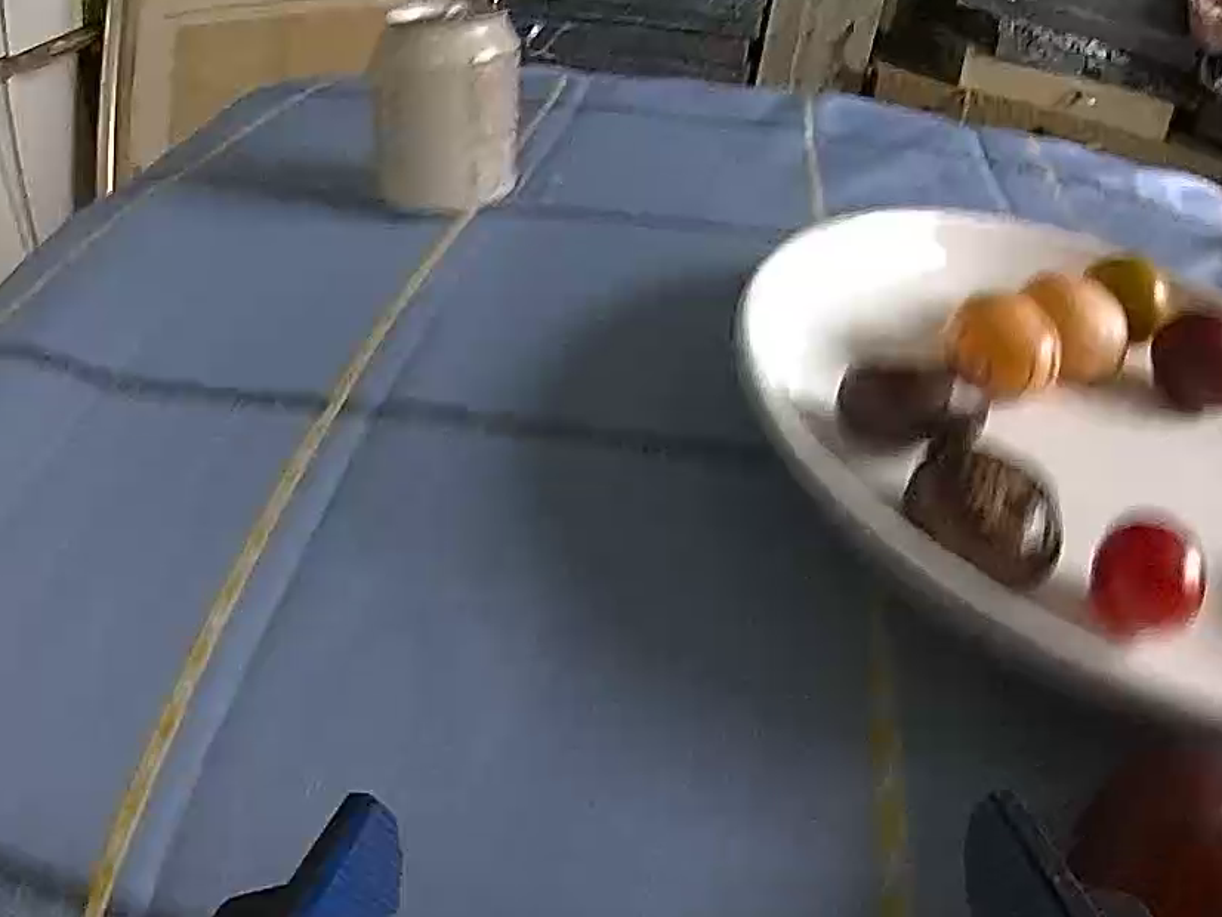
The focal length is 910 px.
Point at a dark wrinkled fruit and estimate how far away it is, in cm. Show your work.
Location: (980, 503)
Opposite edges: (920, 464), (1057, 555)
Span in pixels = sqrt((1057 - 920)^2 + (555 - 464)^2) = 164 px
True span ≈ 4.1 cm
Distance from the camera = focal length * true span / span in pixels = 910 * 4.1 / 164 = 22.7 cm
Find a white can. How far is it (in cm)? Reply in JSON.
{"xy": [446, 62], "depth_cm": 31.6}
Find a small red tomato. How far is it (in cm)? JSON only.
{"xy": [1144, 570], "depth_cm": 19.7}
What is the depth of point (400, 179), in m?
0.352
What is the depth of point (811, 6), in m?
1.131
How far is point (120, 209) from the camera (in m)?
0.343
